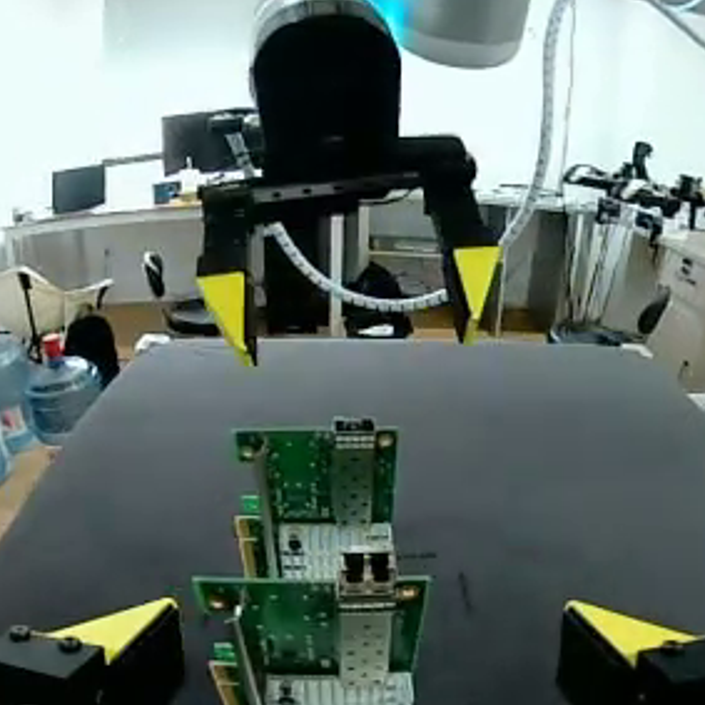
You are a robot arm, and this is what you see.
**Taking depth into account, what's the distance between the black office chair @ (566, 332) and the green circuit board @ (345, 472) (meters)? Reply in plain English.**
It comes to 1.742 m.

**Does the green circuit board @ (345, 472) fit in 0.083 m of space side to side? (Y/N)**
Y

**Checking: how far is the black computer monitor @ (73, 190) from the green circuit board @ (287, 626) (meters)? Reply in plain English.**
Just about 2.755 m.

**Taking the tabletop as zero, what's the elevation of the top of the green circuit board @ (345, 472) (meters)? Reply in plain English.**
It reaches 0.150 m.

